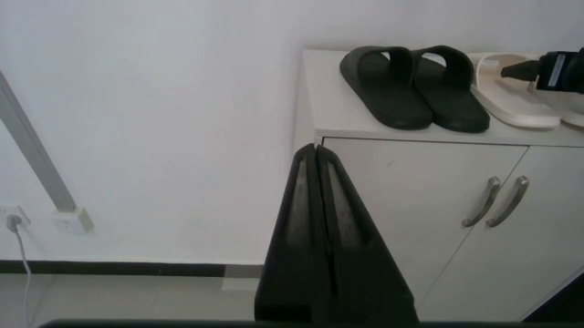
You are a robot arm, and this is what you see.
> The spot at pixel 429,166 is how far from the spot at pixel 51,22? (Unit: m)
0.571
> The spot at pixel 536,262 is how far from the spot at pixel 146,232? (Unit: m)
0.782
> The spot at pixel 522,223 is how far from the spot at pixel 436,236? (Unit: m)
0.114
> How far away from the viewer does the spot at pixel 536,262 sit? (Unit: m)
0.446
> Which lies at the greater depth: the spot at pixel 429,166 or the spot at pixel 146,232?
spot at pixel 146,232
